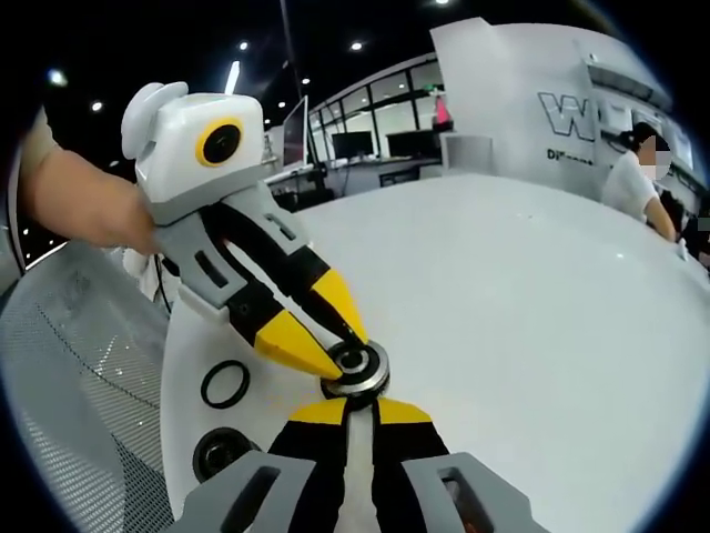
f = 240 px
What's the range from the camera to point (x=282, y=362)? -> Approximately 0.109m.
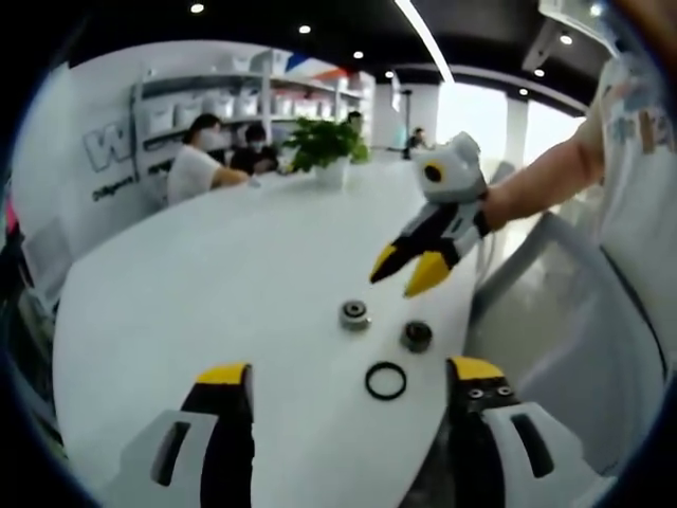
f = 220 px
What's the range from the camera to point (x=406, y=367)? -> Approximately 0.232m.
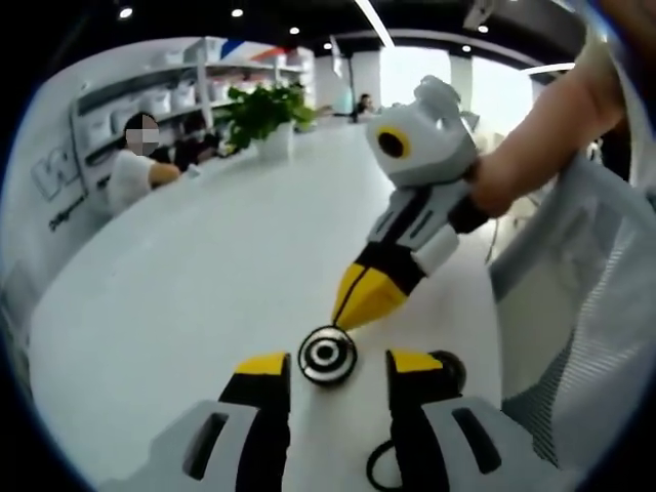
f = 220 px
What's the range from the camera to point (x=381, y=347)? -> Approximately 0.165m.
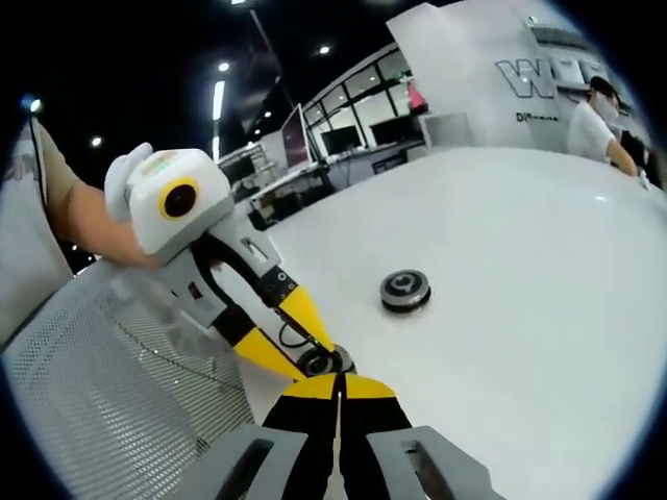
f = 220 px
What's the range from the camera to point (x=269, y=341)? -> Approximately 0.126m.
